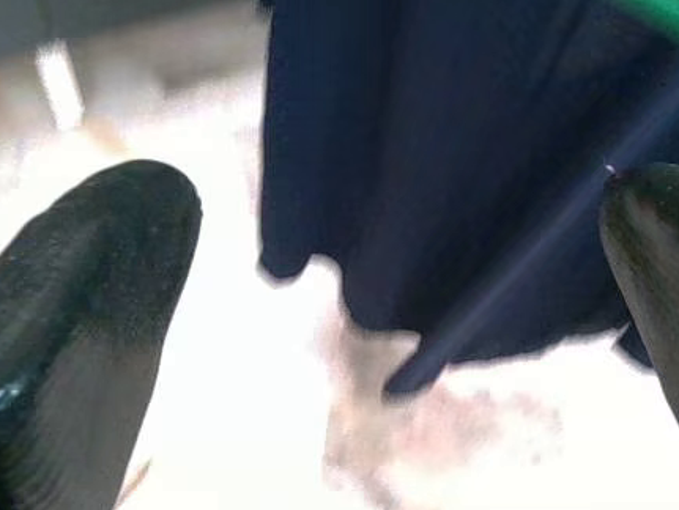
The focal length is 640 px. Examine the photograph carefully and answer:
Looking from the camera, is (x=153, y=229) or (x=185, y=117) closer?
(x=153, y=229)

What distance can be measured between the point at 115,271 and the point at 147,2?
2.912 feet

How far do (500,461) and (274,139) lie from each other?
1.785 ft

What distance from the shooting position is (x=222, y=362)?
2.736ft

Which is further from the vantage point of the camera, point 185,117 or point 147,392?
point 185,117

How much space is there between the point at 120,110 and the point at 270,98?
2.304 ft

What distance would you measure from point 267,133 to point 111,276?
0.390 m

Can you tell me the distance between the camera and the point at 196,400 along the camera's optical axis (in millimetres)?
805

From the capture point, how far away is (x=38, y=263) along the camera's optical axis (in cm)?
6.7

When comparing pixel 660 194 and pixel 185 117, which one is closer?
pixel 660 194

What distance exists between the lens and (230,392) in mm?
813

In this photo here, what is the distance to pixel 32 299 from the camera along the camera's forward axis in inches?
2.46

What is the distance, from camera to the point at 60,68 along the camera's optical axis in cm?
98.6

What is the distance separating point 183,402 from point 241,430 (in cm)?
8.1

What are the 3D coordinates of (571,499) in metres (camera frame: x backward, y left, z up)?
(-0.774, -0.289, -0.306)

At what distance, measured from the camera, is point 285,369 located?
83.6 centimetres

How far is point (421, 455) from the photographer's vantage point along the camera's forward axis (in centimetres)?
78.8

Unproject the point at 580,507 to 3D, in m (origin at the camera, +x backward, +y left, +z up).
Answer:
(-0.769, -0.299, -0.314)

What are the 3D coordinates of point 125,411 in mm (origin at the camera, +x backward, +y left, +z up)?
(-77, 25, -18)

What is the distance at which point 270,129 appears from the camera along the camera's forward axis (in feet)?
1.459

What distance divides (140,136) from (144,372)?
3.279 ft

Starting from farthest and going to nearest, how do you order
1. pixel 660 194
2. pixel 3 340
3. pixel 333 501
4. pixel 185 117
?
pixel 185 117, pixel 333 501, pixel 660 194, pixel 3 340

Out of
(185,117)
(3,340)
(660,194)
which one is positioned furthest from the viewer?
(185,117)
